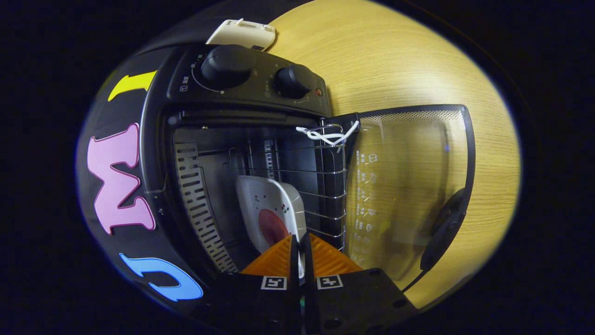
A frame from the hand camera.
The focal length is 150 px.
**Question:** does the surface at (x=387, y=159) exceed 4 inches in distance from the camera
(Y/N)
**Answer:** Y.

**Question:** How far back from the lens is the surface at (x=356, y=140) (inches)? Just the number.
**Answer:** 7

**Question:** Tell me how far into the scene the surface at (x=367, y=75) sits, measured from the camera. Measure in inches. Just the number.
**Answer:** 5

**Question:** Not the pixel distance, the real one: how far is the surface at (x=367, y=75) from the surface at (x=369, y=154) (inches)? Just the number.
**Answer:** 5

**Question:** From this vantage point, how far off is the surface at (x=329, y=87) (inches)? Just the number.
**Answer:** 7

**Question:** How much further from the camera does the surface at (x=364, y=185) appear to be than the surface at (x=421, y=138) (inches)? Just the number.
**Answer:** 2

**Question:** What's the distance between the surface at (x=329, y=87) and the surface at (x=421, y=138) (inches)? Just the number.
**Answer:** 5

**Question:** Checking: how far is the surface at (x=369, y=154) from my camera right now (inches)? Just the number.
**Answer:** 6

